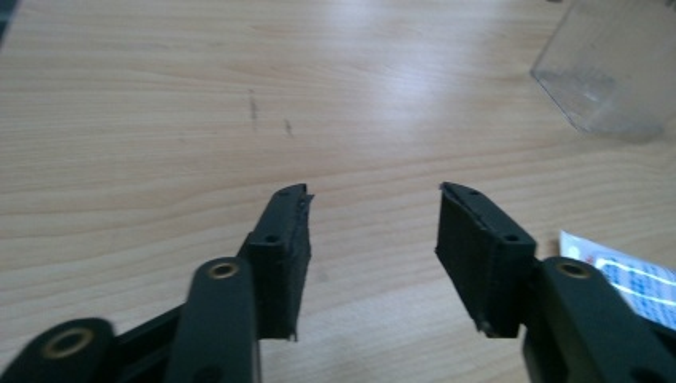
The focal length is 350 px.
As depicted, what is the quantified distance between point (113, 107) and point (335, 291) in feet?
0.56

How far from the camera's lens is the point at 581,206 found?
0.23 metres

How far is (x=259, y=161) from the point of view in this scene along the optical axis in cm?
20.1

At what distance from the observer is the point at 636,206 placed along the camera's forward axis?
9.36 inches

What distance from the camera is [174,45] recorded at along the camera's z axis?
252mm

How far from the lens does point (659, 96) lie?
0.26m

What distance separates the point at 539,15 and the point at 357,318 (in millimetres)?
427

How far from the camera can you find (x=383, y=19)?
329 mm

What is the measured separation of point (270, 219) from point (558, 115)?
0.967 ft

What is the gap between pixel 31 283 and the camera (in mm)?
143

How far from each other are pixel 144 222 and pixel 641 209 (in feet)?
1.02

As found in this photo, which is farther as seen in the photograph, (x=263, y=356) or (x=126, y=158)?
(x=126, y=158)

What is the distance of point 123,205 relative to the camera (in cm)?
17.1

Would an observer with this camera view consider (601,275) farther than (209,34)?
No

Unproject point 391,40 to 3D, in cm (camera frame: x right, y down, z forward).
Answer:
(4.7, -13.5, 30.8)

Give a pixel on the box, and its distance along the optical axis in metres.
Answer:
(609, 72), 0.249 metres

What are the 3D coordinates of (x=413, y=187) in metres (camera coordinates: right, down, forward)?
(0.046, -0.003, 0.211)

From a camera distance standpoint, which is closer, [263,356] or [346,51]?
[263,356]
